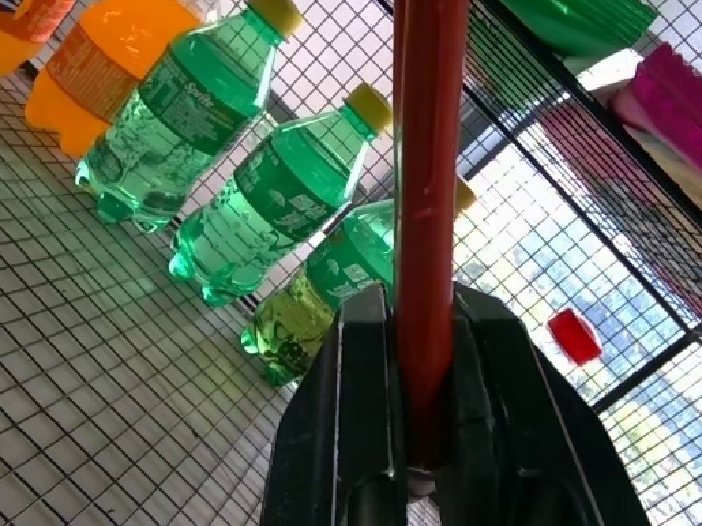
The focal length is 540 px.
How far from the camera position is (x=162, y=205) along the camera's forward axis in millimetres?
318

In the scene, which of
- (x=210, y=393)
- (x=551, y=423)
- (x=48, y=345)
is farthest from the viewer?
(x=210, y=393)

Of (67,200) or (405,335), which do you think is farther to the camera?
(67,200)

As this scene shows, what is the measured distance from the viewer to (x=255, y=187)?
30.3cm

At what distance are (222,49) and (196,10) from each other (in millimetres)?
48

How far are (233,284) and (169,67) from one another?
5.03 inches

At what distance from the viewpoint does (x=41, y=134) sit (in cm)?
32.0

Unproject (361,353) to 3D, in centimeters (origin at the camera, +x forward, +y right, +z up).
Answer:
(7.2, 0.2, -1.2)

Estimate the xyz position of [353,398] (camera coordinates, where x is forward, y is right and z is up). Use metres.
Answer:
(0.066, 0.000, -0.016)

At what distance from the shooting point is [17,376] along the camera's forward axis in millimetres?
199

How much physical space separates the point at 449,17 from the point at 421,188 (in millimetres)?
21

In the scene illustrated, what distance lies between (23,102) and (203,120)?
0.13 m

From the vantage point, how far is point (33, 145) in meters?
0.31

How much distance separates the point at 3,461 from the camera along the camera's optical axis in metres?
0.17

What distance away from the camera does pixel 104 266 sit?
28.6cm

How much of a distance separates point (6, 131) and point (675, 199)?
0.33m

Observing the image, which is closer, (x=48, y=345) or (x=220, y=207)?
(x=48, y=345)

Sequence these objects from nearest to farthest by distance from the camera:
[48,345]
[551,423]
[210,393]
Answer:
[551,423] < [48,345] < [210,393]

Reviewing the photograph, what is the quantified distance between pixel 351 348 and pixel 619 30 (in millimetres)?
119

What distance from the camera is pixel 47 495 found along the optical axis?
17.6 centimetres

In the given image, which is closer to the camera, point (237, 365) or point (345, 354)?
point (345, 354)

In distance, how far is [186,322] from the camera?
30.8 centimetres

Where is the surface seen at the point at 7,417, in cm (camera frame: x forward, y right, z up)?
(18.5, -11.8, -5.3)
